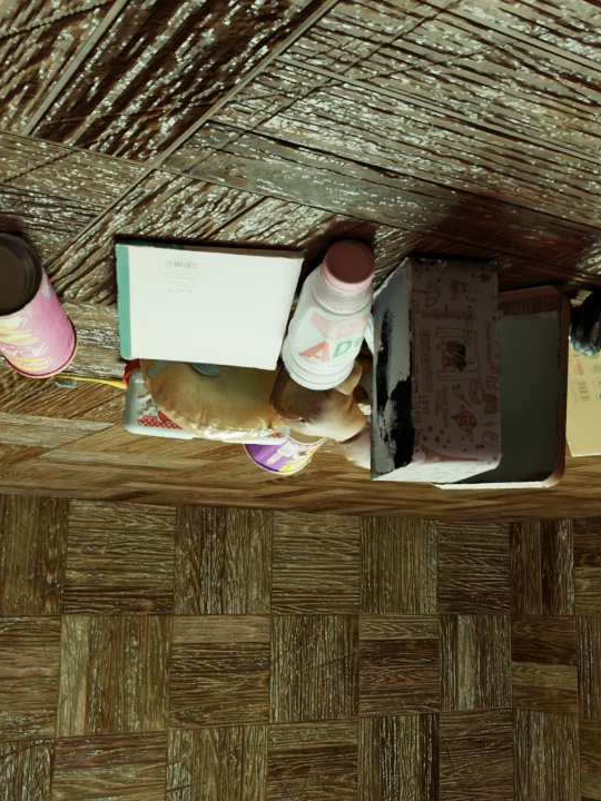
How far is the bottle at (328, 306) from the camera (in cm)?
87.3
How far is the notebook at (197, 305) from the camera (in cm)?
89.7
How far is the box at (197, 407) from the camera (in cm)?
121.9
